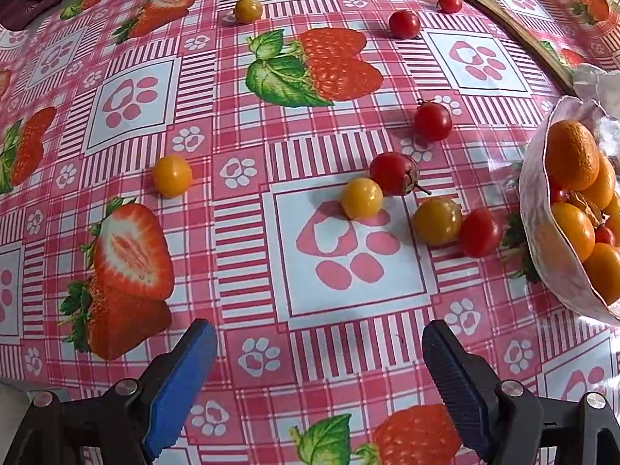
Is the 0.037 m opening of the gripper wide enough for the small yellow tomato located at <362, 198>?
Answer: Yes.
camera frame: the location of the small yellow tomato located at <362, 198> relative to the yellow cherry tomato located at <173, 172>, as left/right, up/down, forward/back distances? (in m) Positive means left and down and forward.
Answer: -0.091, 0.015, -0.003
